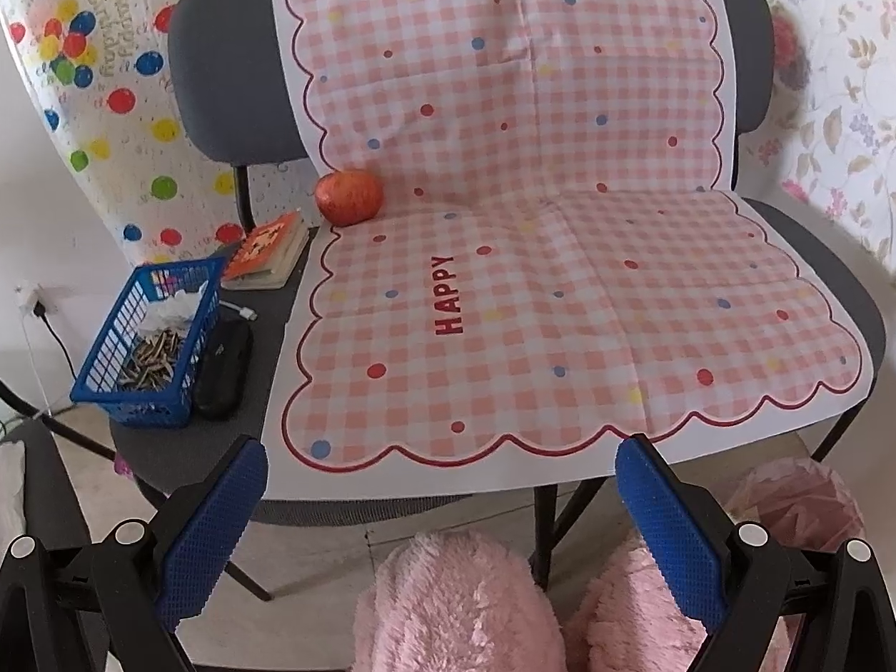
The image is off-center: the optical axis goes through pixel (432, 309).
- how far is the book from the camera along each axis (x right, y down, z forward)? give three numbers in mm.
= (-179, -68, 435)
